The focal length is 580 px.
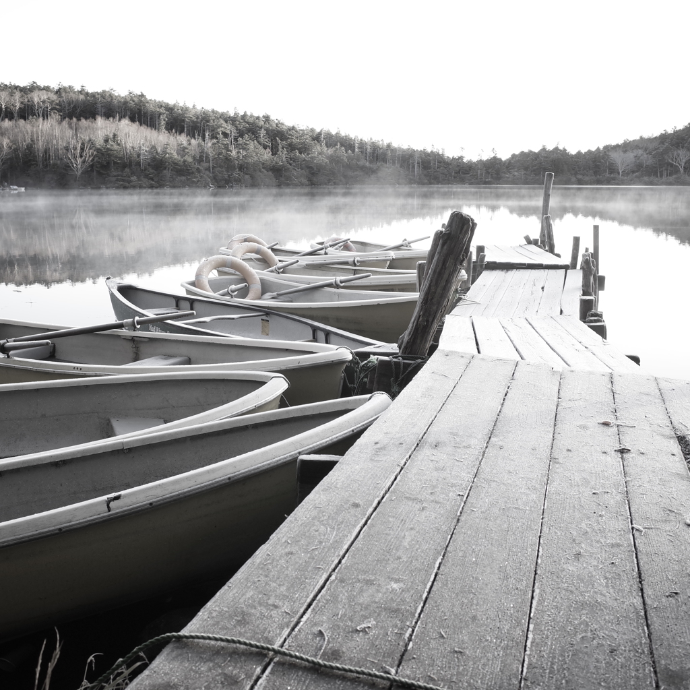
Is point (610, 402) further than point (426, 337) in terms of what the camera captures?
No

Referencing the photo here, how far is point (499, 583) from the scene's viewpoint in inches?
49.9

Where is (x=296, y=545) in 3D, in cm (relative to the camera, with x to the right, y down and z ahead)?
(-12, 49, 142)

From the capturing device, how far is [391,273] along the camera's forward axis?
9023mm

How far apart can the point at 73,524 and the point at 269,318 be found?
192 inches

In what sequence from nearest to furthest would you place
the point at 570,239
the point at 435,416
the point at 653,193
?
the point at 435,416, the point at 570,239, the point at 653,193

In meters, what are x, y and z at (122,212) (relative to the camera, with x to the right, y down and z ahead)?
(-15.67, -9.32, 40.50)

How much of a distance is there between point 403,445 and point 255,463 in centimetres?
89

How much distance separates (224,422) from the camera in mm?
3002

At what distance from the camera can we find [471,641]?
1.10 m

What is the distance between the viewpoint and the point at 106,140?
69562mm

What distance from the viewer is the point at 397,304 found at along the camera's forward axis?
22.8ft

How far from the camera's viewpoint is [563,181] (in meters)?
78.9

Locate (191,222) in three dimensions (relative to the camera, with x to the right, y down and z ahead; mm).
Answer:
(-8889, -7131, 33375)

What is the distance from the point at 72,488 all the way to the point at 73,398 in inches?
39.8

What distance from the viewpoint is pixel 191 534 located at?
2637mm

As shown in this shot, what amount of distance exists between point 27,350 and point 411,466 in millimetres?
4633

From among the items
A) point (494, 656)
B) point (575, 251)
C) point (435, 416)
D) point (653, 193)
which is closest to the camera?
point (494, 656)

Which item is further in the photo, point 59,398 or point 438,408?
point 59,398

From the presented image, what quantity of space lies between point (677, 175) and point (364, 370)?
81402mm

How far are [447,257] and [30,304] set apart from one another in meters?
12.6

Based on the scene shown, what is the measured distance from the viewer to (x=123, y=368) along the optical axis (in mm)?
4191

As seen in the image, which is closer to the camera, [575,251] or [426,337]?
[426,337]
